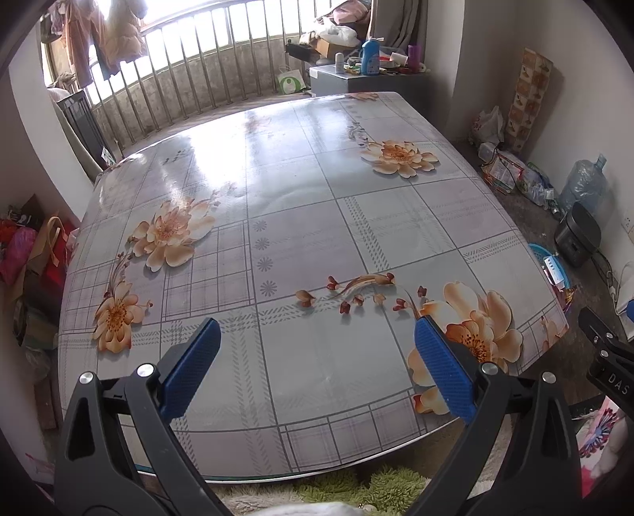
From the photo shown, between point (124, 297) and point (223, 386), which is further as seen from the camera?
point (124, 297)

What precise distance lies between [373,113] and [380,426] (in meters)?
0.492

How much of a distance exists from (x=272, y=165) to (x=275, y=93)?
2137 millimetres

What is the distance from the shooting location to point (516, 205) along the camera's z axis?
919mm

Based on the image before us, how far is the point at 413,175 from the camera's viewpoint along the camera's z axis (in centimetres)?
29.9

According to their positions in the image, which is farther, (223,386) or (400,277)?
(400,277)

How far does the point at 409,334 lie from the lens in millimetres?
182

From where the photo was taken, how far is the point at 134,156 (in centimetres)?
42.5

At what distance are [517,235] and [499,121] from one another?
4.608 ft

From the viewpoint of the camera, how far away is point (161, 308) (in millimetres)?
206

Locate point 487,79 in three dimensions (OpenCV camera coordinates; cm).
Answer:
(100.1, -103.1, 90.0)

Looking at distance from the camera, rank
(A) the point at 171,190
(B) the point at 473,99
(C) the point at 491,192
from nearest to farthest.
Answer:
(C) the point at 491,192
(A) the point at 171,190
(B) the point at 473,99

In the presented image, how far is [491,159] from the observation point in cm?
104.9

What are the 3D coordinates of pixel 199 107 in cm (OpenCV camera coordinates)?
(-112.2, -135.5, 177.7)

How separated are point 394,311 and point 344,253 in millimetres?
73

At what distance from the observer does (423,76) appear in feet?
3.133

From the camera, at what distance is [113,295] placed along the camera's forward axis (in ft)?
0.702

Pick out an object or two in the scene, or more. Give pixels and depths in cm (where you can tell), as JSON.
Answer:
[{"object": "grey cabinet", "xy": [368, 81], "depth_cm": 86.8}, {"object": "glossy flowered cloth", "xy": [400, 158], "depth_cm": 32.2}, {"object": "table", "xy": [300, 206], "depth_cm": 27.2}, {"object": "blue basket", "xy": [543, 253]}]
